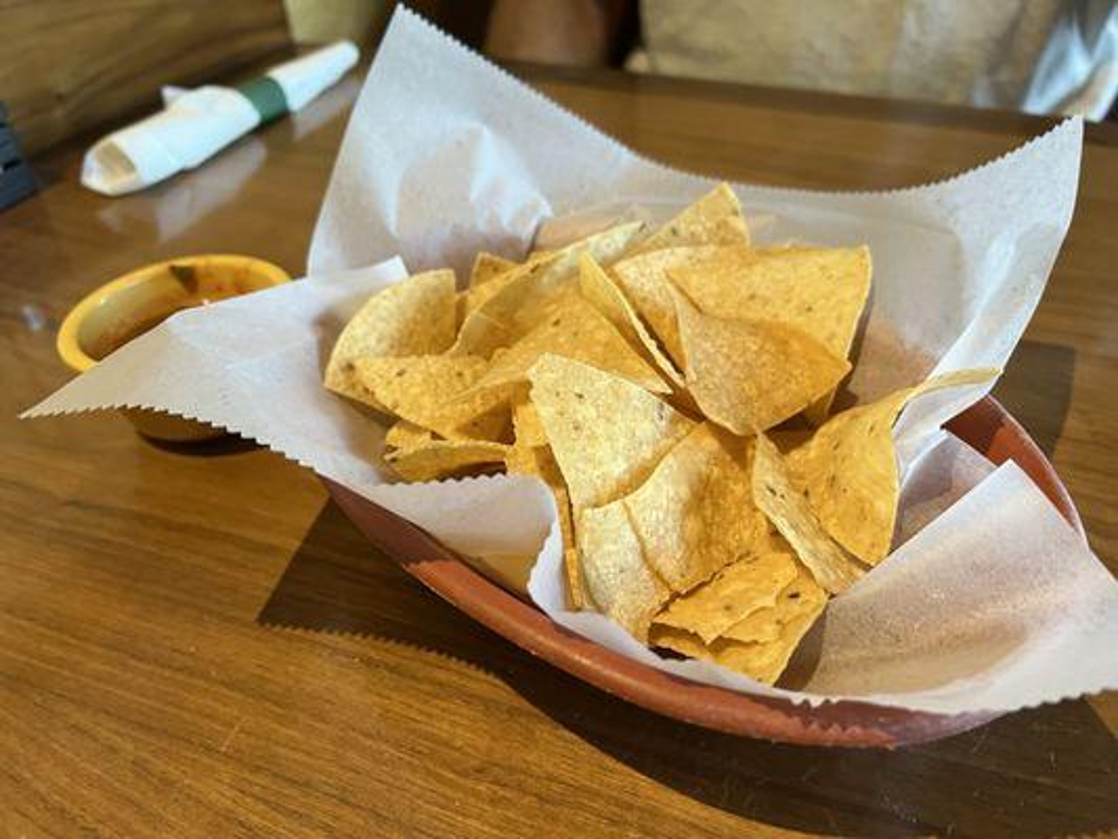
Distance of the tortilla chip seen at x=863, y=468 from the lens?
approx. 0.42 meters
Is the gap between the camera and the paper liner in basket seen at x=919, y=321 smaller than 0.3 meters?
no
